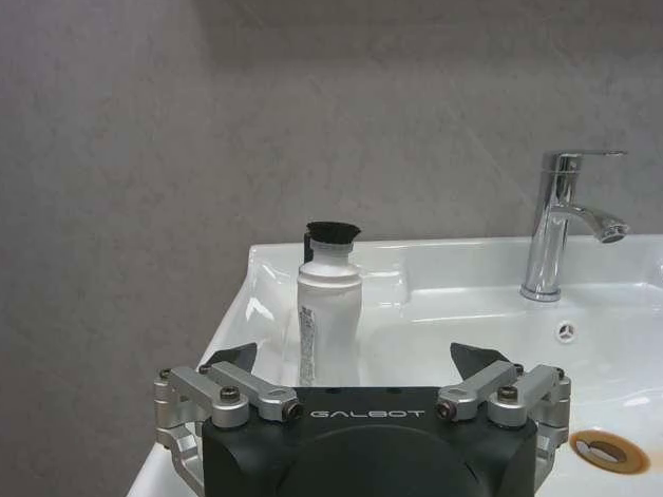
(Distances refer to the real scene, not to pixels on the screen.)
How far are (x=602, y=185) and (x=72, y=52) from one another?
0.76 m

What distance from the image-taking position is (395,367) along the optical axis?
18.64 inches

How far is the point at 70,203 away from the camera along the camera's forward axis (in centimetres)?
59.3

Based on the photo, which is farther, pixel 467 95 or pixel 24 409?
pixel 24 409

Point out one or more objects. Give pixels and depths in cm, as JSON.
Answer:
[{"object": "white bottle", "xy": [329, 314], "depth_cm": 25.0}]

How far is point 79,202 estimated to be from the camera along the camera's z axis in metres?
0.59

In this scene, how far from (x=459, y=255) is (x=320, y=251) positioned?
0.39 meters

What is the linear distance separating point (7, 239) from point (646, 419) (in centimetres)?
87.7

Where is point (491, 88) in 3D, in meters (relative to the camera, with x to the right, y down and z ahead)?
(0.221, -0.222, 0.575)

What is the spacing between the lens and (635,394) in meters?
0.51

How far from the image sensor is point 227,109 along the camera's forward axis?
1.873 feet

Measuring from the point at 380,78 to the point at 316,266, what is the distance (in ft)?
1.34

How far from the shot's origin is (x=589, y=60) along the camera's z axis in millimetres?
572

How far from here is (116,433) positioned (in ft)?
2.21

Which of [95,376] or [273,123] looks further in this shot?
[95,376]

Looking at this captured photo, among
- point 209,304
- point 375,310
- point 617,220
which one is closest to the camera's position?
point 617,220

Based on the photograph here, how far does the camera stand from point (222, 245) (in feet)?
2.00

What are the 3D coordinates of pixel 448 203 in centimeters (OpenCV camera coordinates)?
(17.0, -6.6, 60.6)
